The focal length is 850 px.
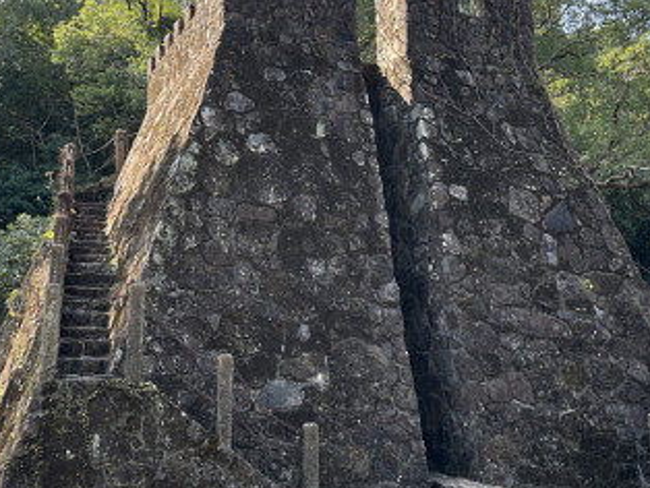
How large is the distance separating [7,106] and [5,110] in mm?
157

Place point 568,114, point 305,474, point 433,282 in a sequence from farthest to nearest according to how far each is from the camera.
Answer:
point 568,114 → point 433,282 → point 305,474

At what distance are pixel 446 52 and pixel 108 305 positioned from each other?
493cm

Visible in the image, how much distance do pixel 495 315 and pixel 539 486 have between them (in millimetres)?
1701

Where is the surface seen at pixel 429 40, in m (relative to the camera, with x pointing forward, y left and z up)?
(10.13, -1.27, 2.48)

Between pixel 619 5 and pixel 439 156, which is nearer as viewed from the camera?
pixel 439 156

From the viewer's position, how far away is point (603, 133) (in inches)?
696

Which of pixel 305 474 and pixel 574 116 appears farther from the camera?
pixel 574 116

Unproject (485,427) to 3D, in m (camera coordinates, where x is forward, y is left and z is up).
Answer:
(8.33, -1.55, -1.76)

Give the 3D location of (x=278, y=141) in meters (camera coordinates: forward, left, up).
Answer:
(8.92, 0.49, 1.09)

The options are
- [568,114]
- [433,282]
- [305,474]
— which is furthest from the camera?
[568,114]

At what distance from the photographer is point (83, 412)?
21.3ft

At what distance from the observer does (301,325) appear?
8.20m

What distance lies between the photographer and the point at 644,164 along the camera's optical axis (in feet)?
60.6

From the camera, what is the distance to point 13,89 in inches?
1045

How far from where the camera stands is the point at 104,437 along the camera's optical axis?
650 cm

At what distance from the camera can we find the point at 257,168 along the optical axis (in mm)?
8690

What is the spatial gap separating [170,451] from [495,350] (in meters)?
3.60

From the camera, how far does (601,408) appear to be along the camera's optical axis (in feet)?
29.1

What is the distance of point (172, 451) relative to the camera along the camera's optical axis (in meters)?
6.65

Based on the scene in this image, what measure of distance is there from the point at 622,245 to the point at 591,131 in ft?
27.7

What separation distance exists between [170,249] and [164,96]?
16.0 ft

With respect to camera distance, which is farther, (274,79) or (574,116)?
(574,116)
